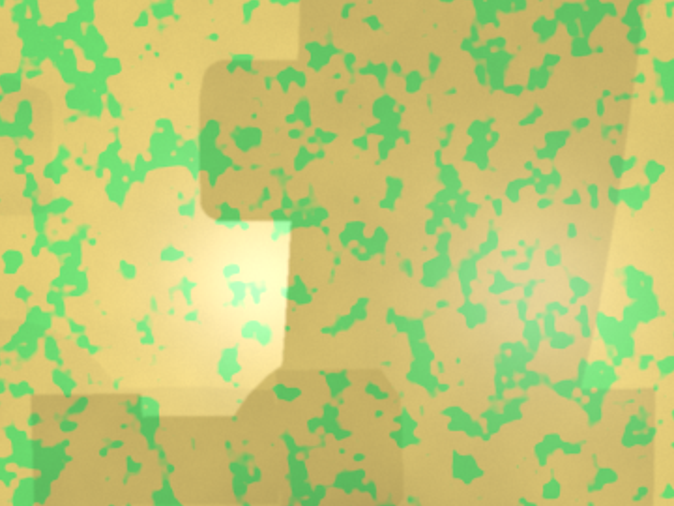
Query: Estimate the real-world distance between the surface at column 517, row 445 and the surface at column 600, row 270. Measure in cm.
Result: 5.9
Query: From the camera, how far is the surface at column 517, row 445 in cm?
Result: 23.4
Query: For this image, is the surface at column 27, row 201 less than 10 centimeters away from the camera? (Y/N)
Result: N.
